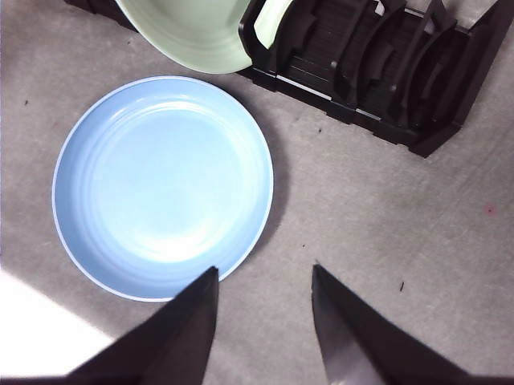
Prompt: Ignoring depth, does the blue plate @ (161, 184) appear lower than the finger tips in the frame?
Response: no

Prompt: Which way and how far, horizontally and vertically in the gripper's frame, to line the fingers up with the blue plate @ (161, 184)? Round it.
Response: left by 10 cm, down by 5 cm

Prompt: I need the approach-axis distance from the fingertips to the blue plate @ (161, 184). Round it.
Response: 22 cm

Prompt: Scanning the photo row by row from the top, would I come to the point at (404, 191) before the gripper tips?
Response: yes

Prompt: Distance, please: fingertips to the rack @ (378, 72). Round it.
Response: 26 cm

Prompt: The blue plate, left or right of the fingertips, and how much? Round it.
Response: left by 10 cm

